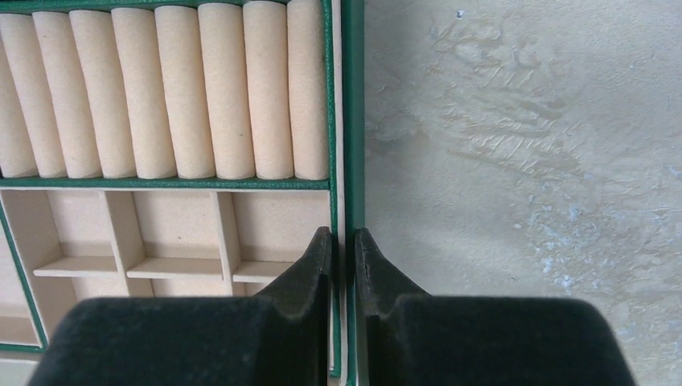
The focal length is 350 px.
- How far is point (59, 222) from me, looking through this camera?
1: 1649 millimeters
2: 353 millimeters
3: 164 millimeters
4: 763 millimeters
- 3
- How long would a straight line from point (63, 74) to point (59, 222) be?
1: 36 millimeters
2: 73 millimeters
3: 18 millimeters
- 2
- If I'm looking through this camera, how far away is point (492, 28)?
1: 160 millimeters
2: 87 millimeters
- 1
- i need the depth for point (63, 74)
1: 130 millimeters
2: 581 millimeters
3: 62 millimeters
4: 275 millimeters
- 1
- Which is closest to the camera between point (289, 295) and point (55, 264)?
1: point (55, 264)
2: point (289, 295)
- 2
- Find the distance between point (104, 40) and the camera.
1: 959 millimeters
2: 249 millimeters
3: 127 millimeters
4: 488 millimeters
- 3
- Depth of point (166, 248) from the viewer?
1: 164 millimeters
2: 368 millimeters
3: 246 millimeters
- 1
